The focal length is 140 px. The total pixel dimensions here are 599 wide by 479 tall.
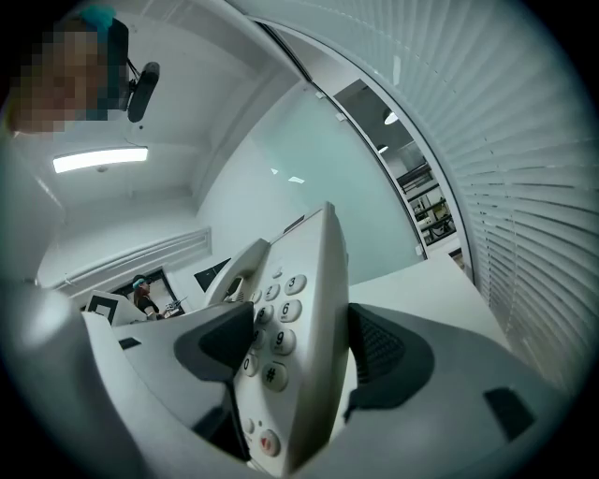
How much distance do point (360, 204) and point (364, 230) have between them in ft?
0.782

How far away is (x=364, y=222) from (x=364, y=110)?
346.2cm

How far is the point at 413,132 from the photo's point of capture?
10.63 inches

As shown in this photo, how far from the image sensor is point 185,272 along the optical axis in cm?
208.1

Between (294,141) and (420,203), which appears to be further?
(420,203)

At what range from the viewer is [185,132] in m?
1.538

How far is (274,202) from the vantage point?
5.105 feet

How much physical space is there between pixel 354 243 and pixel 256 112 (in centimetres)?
201.4

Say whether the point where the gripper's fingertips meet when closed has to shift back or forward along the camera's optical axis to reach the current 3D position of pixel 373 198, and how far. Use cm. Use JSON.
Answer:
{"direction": "forward", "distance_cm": 99.9}

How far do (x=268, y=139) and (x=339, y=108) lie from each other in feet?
2.638

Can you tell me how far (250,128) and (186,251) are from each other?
92.76 inches

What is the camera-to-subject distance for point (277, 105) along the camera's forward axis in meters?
1.205

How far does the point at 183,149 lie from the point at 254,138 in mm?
1297

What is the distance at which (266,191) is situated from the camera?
1563 mm

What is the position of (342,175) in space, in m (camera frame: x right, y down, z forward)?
(0.366, -0.523, 1.165)

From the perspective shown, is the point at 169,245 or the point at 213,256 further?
the point at 213,256

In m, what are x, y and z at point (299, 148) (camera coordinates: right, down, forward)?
(-0.015, -0.844, 1.253)

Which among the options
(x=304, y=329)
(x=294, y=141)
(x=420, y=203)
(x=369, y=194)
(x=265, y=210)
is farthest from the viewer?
(x=420, y=203)

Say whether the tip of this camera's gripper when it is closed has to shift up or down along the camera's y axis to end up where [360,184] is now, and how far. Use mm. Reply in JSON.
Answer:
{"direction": "up", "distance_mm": 481}

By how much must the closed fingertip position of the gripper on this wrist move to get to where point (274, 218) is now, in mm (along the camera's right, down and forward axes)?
(-294, -241, 1507)

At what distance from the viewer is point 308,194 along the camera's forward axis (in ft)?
4.431

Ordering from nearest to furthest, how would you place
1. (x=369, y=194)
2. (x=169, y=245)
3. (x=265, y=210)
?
(x=369, y=194), (x=265, y=210), (x=169, y=245)

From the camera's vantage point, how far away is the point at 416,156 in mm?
4038

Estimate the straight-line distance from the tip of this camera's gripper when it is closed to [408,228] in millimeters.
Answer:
1319

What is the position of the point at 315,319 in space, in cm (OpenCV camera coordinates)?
(0.8, 4.4, 6.7)

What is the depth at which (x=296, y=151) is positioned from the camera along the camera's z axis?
127.4 cm

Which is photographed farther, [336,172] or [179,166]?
[179,166]
